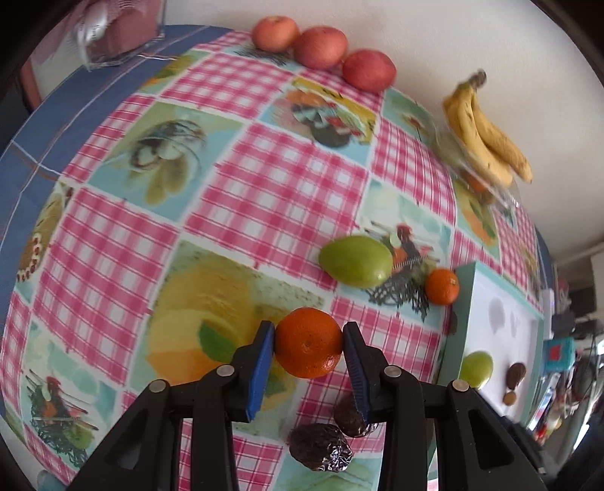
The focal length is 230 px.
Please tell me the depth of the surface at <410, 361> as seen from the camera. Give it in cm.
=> 17.5 cm
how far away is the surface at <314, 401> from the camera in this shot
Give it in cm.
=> 14.5 cm
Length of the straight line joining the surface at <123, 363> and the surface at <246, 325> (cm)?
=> 9.5 cm
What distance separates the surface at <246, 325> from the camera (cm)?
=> 14.5 cm
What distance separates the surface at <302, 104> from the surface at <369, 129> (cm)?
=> 8.1 cm
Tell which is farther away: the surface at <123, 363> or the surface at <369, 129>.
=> The surface at <369, 129>
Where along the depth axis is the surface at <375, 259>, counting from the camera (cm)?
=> 14.8 cm
